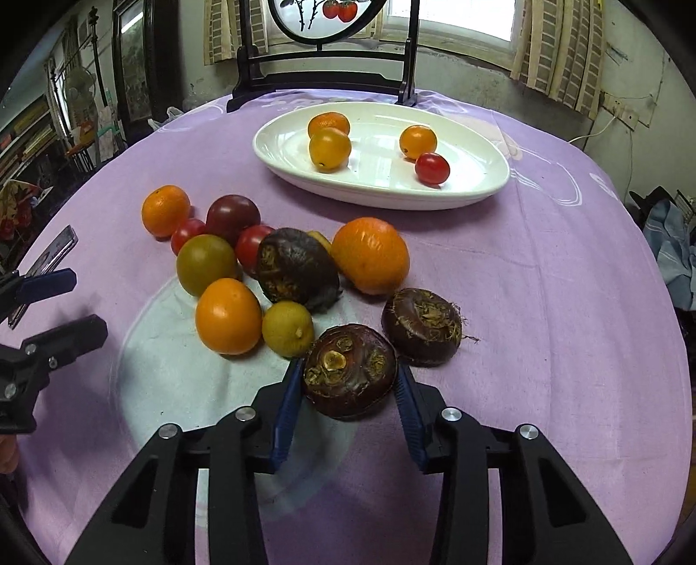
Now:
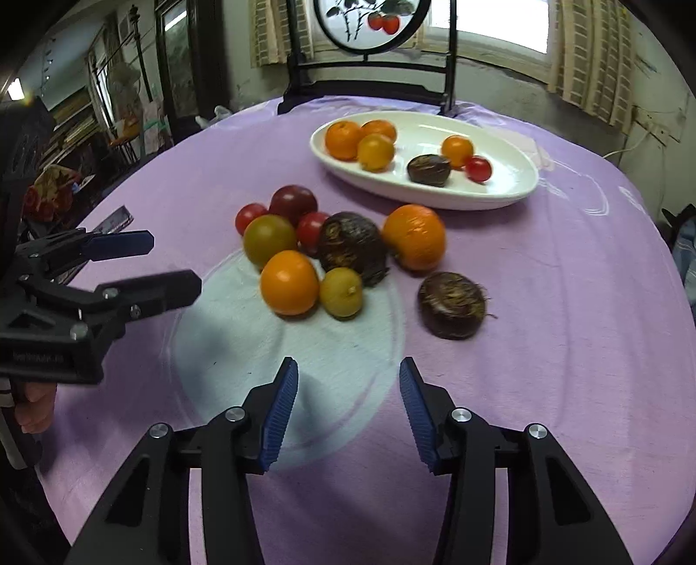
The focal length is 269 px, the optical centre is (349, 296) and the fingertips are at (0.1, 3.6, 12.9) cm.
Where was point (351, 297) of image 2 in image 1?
[294, 338]
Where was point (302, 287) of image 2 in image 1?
[242, 323]
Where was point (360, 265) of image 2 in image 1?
[304, 294]
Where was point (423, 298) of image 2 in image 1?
[393, 320]
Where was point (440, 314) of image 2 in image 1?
[416, 338]
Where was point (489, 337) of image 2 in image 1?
[467, 361]
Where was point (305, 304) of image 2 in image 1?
[247, 342]
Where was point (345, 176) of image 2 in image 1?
[292, 179]
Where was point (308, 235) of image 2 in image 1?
[248, 253]
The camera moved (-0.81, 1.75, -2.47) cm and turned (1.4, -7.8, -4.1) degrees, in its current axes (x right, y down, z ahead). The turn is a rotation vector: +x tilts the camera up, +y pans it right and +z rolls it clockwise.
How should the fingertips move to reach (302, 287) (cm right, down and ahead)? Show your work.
Match in image 1: (242, 323)
Lens distortion: small
With the camera's turn undone = (242, 323) rotated by (-1.4, 7.8, 4.1) degrees = (280, 322)
Disparity in y = 322 - 287 = 35 px
Pixels from centre = 322 - 296 = 26 px
Depth = (focal length × move down - pixels from centre × move ahead) / disparity = (269 × 1.75 - 26 × (-2.47)) / 35 = (470.75 - (-64.22)) / 35 = 534.97 / 35 = 15.3 cm
Right of the camera = (x - centre x) × depth / focal length = (302 - 349) × 15.3 / 269 = -2.7 cm
Down from the camera = (y - centre y) × depth / focal length = (287 - 296) × 15.3 / 269 = -0.5 cm
From the fingertips = (right, down, depth) - fingertips = (-2.7, -0.5, 15.3) - (0.1, 3.6, 12.9) = (-2.8, -4.1, 2.4) cm
Between the fingers? no
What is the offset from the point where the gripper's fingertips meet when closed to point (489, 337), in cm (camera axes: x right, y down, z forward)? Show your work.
Match in image 1: (467, 361)
Lens distortion: large, but it has little effect on this depth
With the camera's turn undone = (467, 361) rotated by (-1.4, 7.8, 4.1) degrees = (509, 383)
Disparity in y = 383 - 337 = 46 px
Pixels from centre = 383 - 296 = 87 px
Depth = (focal length × move down - pixels from centre × move ahead) / disparity = (269 × 1.75 - 87 × (-2.47)) / 46 = (470.75 - (-214.89)) / 46 = 685.64 / 46 = 14.9 cm
Right of the camera ≈ 8.7 cm
Down from the camera ≈ 2.6 cm
From the fingertips = (right, down, depth) - fingertips = (8.7, 2.6, 14.9) - (0.1, 3.6, 12.9) = (8.6, -1.0, 2.0) cm
Between the fingers? no
